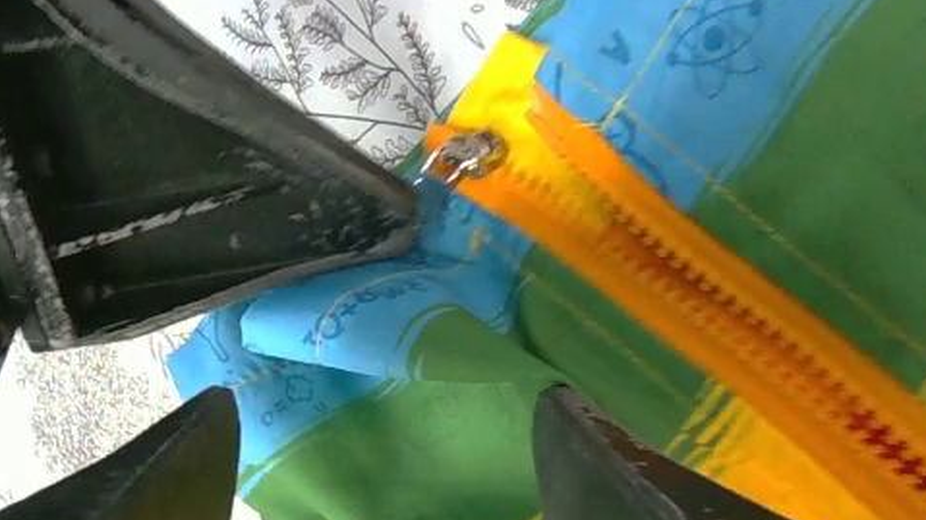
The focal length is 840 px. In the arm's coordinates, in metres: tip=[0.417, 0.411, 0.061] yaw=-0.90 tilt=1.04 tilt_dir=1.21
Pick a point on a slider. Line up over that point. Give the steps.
Slider: pixel (464, 157)
Going straight down, the gripper lands at: (475, 383)
Offset right in the image: about -0.014 m
Offset up in the image: about 0.048 m
Image right, in the arm's axes = (cos(yaw), sin(yaw)) = (cos(-0.90), sin(-0.90)) = (0.622, -0.783)
Image up, in the arm's axes = (-sin(yaw), cos(yaw)) = (0.783, 0.622)
Move = offset right * image right + offset up * image up = -0.014 * (0.622, -0.783) + 0.048 * (0.783, 0.622) = (0.029, 0.041) m
New position = tip + move = (0.417, 0.411) + (0.029, 0.041) = (0.446, 0.452) m
Distance to move = sqrt(0.029^2 + 0.041^2) = 0.050 m
Lined up to begin with (within 0.02 m)? 0.050 >= 0.02, so no
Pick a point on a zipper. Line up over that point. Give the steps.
Zipper: pixel (760, 346)
Going straight down, the gripper lands at: (475, 383)
Offset right in the image: about 0.049 m
Offset up in the image: about 0.009 m
Image right, in the arm's axes = (cos(yaw), sin(yaw)) = (cos(-0.90), sin(-0.90)) = (0.622, -0.783)
Image up, in the arm's axes = (-sin(yaw), cos(yaw)) = (0.783, 0.622)
Move = offset right * image right + offset up * image up = 0.049 * (0.622, -0.783) + 0.009 * (0.783, 0.622) = (0.038, -0.033) m
New position = tip + move = (0.417, 0.411) + (0.038, -0.033) = (0.455, 0.378) m
Distance to move = sqrt(0.038^2 + (-0.033)^2) = 0.050 m
Lined up to begin with (within 0.02 m)? 0.050 >= 0.02, so no
